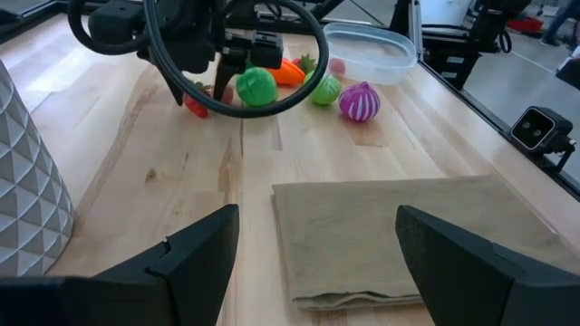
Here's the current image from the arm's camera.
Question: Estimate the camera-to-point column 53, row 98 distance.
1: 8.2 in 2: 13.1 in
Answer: 2: 13.1 in

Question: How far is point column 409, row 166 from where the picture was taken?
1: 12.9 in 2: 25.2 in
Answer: 1: 12.9 in

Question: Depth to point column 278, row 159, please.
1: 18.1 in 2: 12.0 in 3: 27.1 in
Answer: 2: 12.0 in

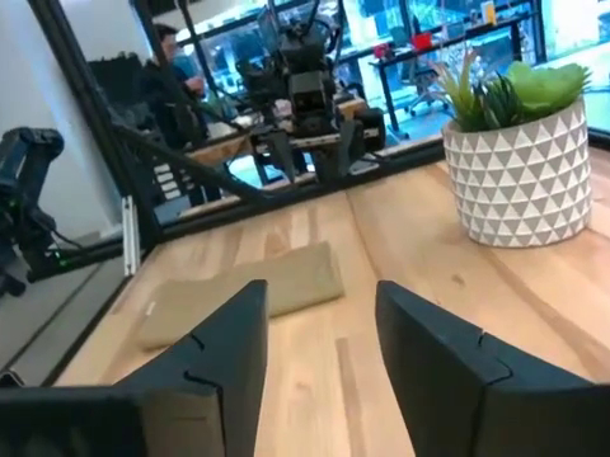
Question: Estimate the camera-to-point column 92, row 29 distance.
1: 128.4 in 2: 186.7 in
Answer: 1: 128.4 in

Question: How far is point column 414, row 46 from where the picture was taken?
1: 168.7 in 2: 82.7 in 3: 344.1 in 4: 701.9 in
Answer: 1: 168.7 in

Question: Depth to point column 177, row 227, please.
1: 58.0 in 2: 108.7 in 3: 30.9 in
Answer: 3: 30.9 in

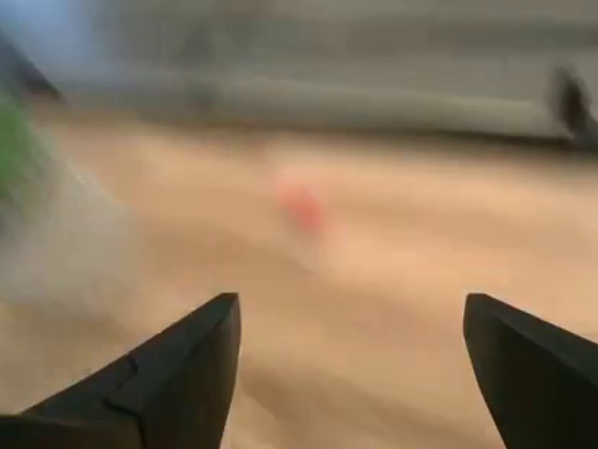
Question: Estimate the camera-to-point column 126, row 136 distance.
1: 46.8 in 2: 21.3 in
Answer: 2: 21.3 in

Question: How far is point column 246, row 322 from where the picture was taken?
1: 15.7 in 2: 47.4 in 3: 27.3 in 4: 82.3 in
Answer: 1: 15.7 in

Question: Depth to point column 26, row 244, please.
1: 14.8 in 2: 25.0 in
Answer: 1: 14.8 in

